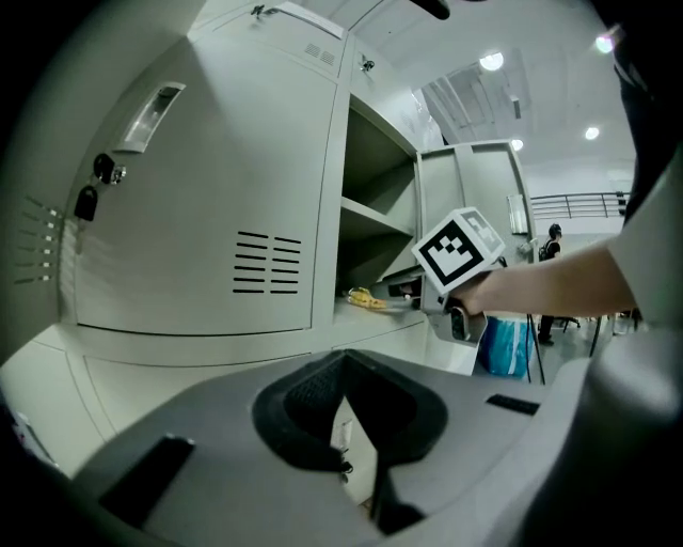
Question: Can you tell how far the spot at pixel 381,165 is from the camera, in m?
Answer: 0.442m

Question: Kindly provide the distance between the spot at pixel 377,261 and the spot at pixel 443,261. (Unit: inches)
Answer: 14.7in

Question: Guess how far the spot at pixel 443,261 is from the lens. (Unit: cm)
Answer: 15.2cm

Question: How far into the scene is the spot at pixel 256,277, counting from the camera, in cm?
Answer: 14.6cm

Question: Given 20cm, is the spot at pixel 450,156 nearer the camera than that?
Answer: no

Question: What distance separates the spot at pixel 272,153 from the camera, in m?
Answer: 0.147m

